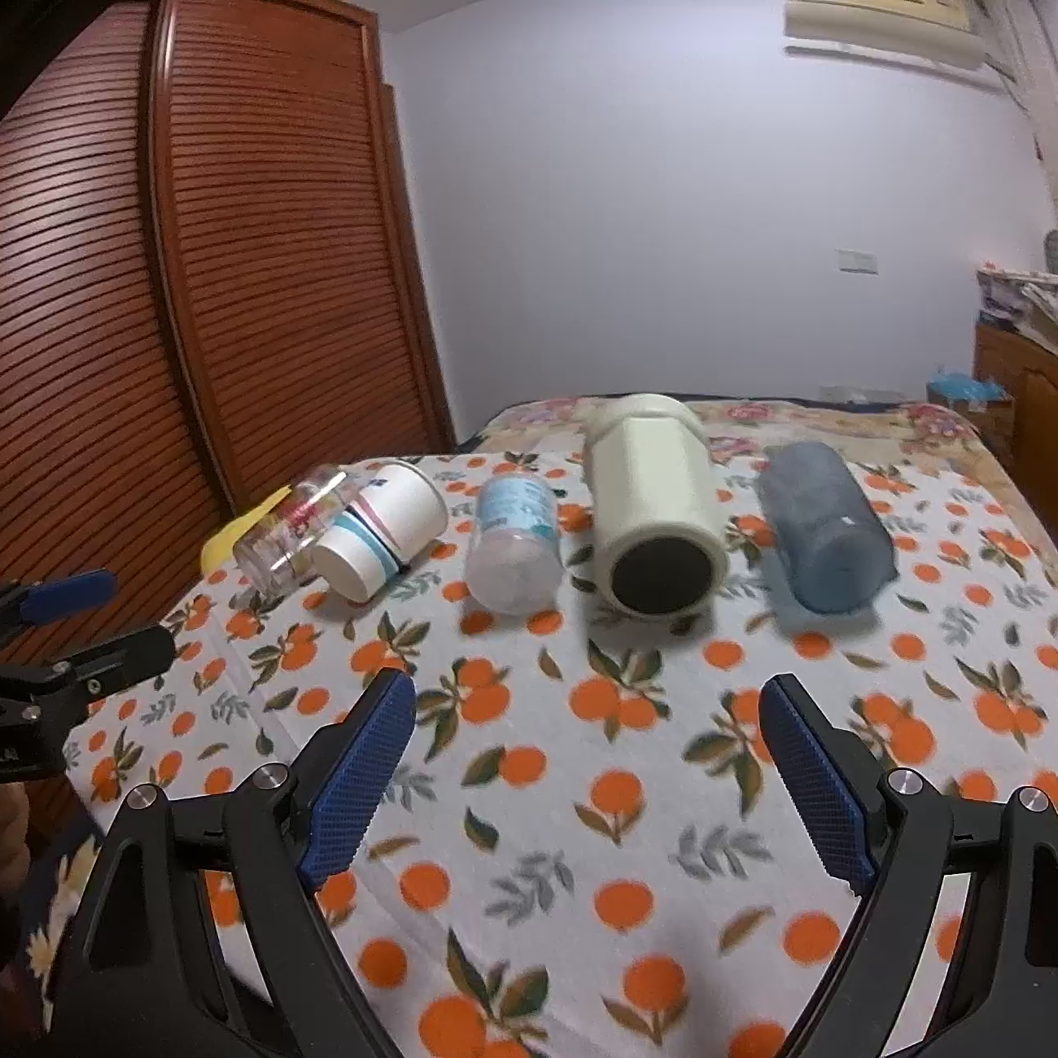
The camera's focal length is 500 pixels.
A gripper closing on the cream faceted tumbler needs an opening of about 0.066 m.
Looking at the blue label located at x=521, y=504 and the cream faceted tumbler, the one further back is the blue label.
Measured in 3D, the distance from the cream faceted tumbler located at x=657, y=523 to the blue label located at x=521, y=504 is 0.092 m.
